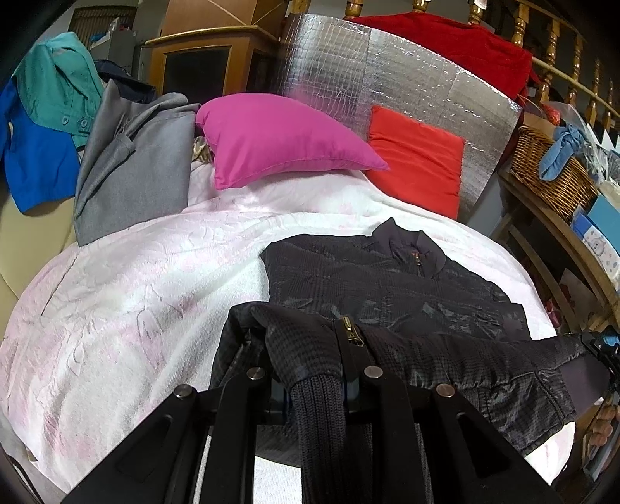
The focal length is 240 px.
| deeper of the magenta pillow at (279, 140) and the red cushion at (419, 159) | red cushion |
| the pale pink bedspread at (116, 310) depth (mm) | 236 |
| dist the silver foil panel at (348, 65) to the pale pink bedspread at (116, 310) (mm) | 991 |
